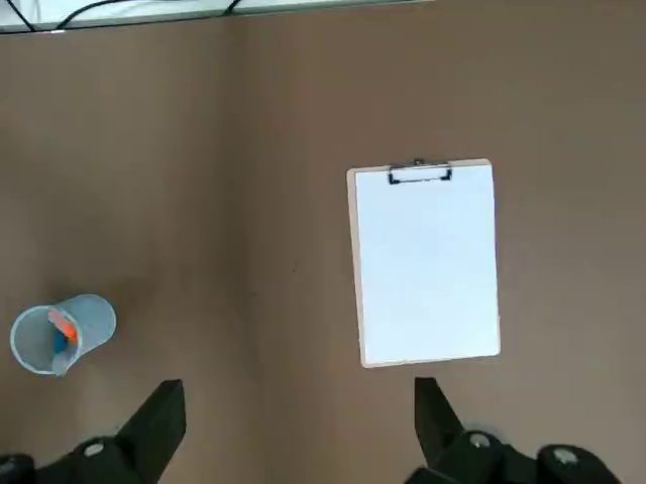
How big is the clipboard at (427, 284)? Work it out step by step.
Real size ≈ 30.8 cm
Opposite edges: (418, 163), (433, 361)
Size in the image = √((433 − 418)² + (361 − 163)²) = 199 px
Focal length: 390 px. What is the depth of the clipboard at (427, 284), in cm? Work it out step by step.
Depth = focal length × real size ÷ size in the image = 390 × 30.8 ÷ 199 = 60.4 cm
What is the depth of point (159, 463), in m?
0.119
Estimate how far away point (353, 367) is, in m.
0.610
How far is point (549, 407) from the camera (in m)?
0.622
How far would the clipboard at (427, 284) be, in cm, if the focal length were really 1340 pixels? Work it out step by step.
Depth = focal length × real size ÷ size in the image = 1340 × 30.8 ÷ 199 = 207.4 cm
